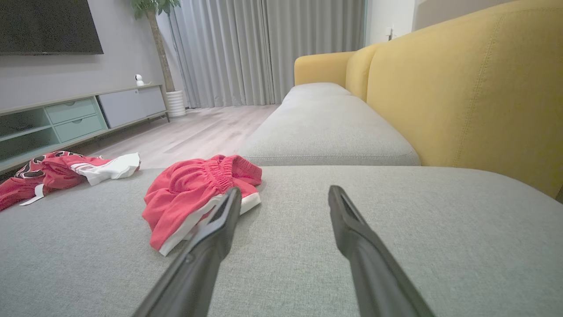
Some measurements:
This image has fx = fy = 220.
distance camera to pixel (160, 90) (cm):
275.4
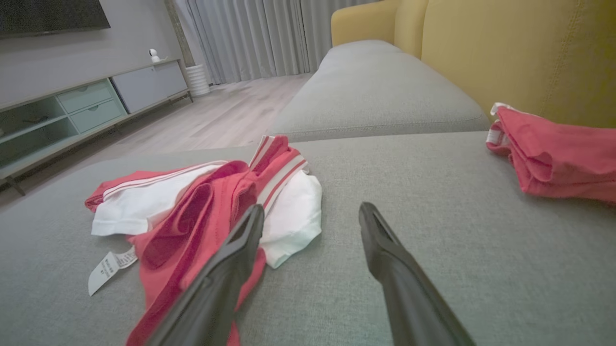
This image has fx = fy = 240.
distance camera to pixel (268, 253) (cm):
20.4
